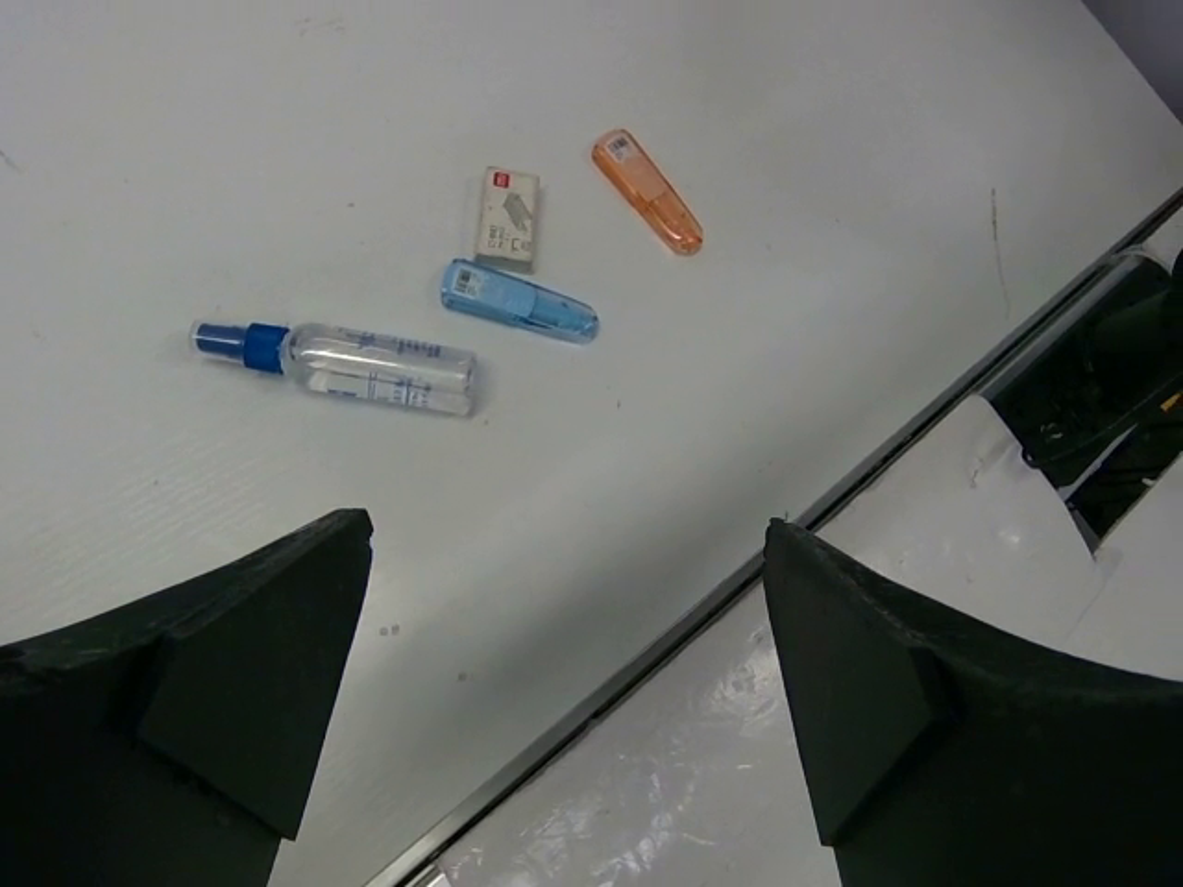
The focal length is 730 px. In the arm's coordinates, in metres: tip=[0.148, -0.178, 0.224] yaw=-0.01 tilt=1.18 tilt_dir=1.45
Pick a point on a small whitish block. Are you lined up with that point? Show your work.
Small whitish block: pixel (511, 193)
Where the gripper would land if lowered straight down: (464, 603)
Offset right in the image ~ 0.011 m
Offset up in the image ~ 0.216 m
Image right, in the arm's axes = (cos(yaw), sin(yaw)) = (cos(-0.01), sin(-0.01)) = (1.000, -0.010)
Image up, in the arm's axes = (-sin(yaw), cos(yaw)) = (0.010, 1.000)
Move = offset right * image right + offset up * image up = 0.011 * (1.000, -0.010) + 0.216 * (0.010, 1.000) = (0.013, 0.216) m
New position = tip + move = (0.148, -0.178) + (0.013, 0.216) = (0.161, 0.038) m
Distance to move = sqrt(0.013**2 + 0.216**2) = 0.216 m
Lined up (within 0.02 m)? 0.216 >= 0.02, so no
